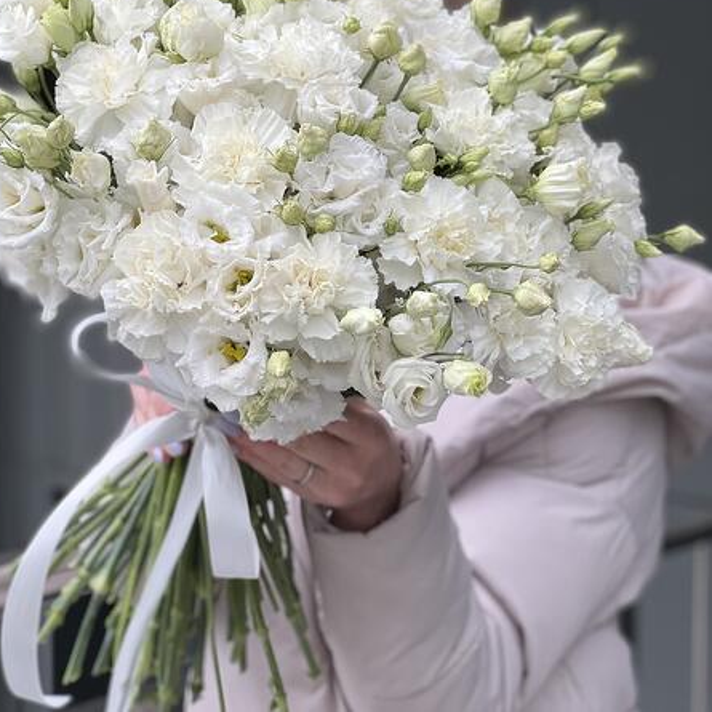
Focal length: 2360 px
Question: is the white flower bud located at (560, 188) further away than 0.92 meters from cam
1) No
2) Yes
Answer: 2) Yes

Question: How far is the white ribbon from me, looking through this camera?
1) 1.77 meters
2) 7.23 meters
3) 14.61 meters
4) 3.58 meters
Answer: 1) 1.77 meters

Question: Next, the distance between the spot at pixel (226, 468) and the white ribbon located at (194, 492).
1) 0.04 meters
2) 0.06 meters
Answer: 1) 0.04 meters

